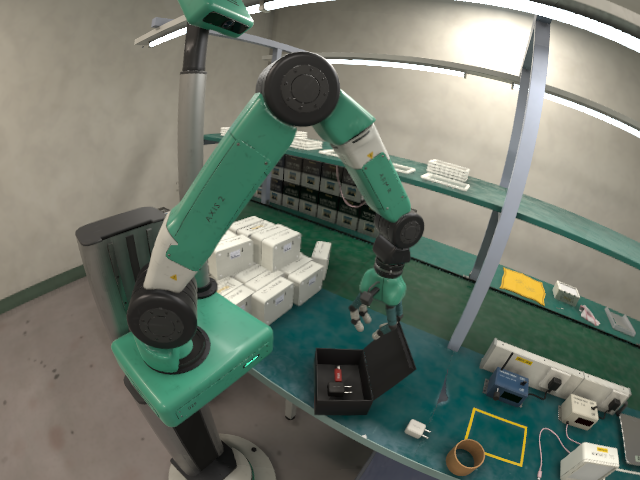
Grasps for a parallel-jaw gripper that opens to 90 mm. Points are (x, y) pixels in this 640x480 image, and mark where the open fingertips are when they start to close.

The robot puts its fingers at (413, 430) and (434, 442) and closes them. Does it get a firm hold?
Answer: No

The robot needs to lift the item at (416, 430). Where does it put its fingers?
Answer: [[408, 418], [417, 443]]

